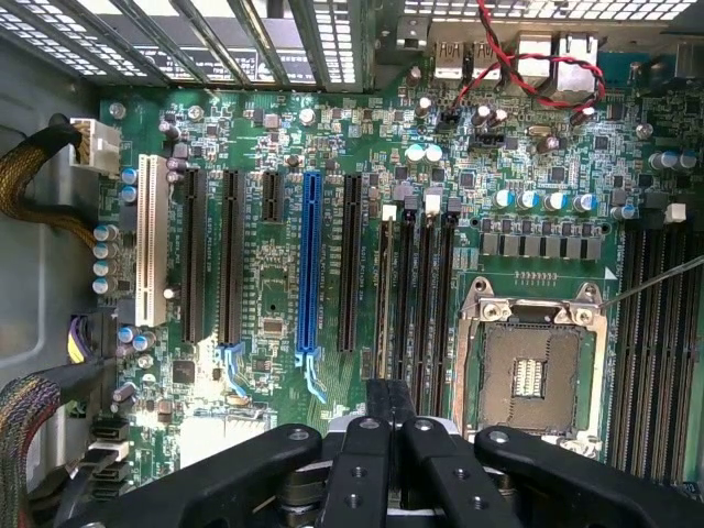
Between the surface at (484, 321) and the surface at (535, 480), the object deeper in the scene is the surface at (484, 321).
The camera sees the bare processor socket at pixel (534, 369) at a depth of 222 mm.
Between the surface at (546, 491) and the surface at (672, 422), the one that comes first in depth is the surface at (546, 491).
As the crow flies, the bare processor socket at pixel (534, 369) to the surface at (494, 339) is 26 mm.
